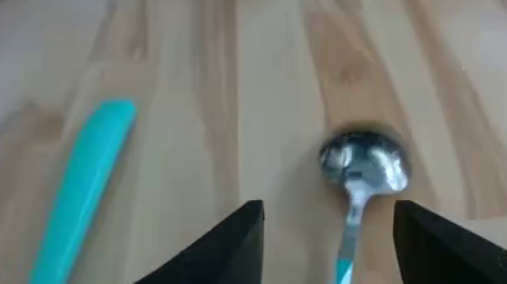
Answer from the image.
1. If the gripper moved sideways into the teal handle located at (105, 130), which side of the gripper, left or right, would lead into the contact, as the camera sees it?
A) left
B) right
A
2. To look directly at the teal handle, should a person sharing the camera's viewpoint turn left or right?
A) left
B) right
A
